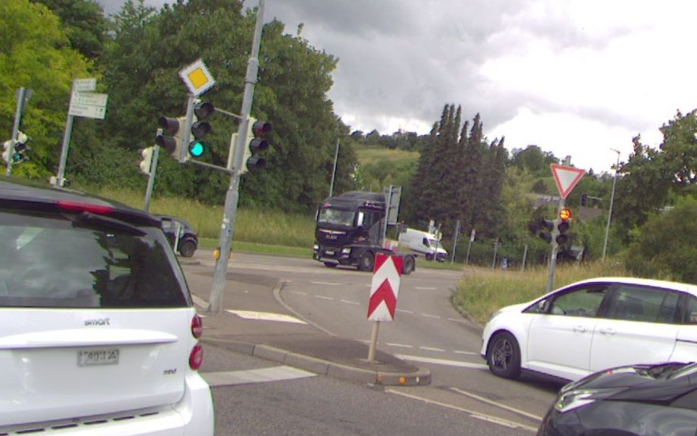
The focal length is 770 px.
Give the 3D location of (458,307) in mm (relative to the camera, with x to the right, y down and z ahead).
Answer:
(3302, 2561, 22727)

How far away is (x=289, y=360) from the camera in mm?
8897

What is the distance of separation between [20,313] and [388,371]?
15.7 feet

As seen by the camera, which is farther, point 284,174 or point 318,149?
point 318,149

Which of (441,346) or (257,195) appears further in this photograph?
(257,195)

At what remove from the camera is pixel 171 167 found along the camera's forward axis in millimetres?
55938

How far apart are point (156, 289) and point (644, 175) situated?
1703 inches

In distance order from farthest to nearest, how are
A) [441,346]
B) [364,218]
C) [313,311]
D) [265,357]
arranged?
[364,218]
[313,311]
[441,346]
[265,357]

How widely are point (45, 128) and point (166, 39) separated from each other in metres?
12.5

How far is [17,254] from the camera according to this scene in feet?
11.5

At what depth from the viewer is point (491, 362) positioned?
35.3ft

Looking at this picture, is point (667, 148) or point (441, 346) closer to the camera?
point (441, 346)

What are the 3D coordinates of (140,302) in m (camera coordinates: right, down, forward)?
(-0.89, 0.35, 3.45)

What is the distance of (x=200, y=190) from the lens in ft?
190

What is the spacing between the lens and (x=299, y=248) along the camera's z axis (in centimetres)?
5117

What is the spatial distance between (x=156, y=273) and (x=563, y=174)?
15137 mm

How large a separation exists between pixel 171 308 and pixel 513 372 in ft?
25.2

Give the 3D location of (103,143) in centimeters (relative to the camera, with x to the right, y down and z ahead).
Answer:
(-1732, -503, 5781)

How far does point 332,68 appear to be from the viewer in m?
63.6

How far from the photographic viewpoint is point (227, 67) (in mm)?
63604

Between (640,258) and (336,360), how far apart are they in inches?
773

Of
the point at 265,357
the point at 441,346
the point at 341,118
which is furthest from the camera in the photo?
the point at 341,118

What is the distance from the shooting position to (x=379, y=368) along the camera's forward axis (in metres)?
8.75
